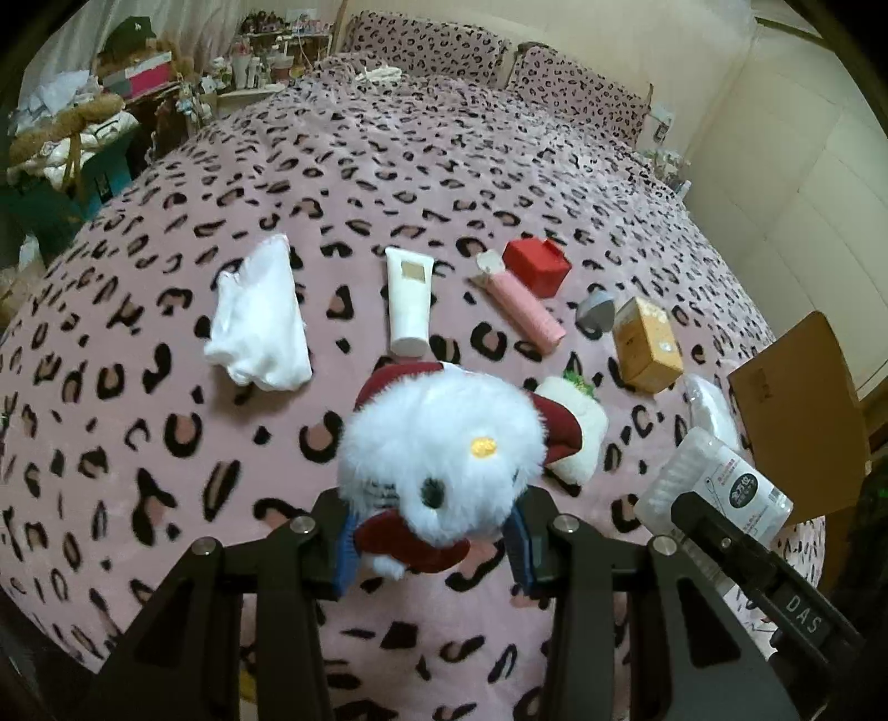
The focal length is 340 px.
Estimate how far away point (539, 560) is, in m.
0.066
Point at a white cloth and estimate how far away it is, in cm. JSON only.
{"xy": [261, 328], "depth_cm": 18.4}
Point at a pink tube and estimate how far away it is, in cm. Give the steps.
Pixel: (525, 308)
Opposite edges: (503, 313), (529, 290)
Size in the image = sqrt((529 - 503)^2 + (313 - 290)^2) = 35 px
Actual size ≈ 3.0 cm
Depth = focal length * actual size / size in the image = 340 * 3.0 / 35 = 29.1 cm
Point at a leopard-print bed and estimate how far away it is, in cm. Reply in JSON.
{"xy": [167, 444], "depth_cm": 17.6}
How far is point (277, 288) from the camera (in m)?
0.208
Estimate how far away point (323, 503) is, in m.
0.085
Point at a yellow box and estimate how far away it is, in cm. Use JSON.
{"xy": [647, 344], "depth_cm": 25.9}
